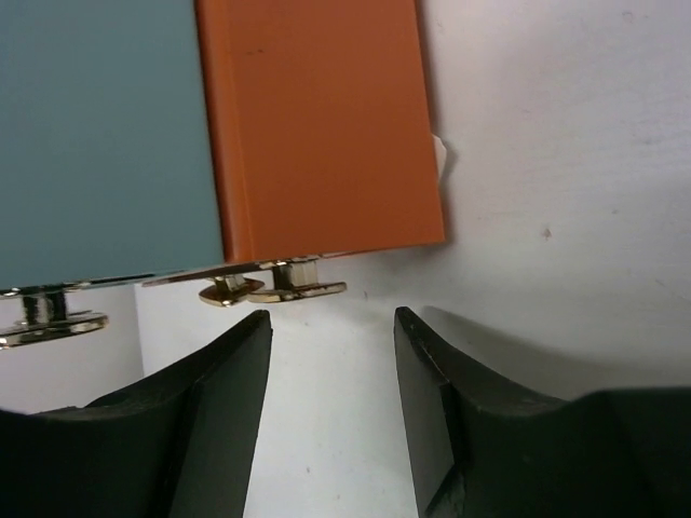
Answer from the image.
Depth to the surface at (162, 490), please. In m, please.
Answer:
Roughly 0.064 meters
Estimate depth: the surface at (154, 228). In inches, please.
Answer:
Roughly 3.5 inches
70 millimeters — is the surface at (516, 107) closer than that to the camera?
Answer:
No
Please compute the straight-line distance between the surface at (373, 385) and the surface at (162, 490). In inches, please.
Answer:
Roughly 5.2 inches
